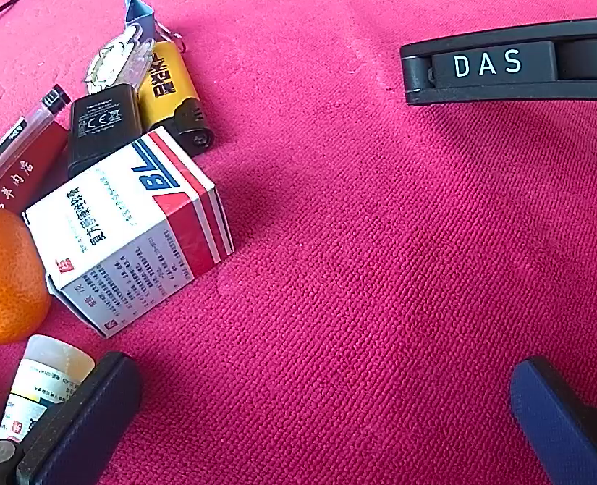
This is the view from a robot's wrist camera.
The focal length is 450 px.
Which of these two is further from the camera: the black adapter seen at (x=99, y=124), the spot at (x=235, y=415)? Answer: The black adapter seen at (x=99, y=124) is further away.
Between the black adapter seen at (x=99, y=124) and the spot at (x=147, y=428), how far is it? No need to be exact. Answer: About 10 centimetres apart.
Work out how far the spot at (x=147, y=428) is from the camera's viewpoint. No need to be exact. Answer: It's 10 centimetres away.
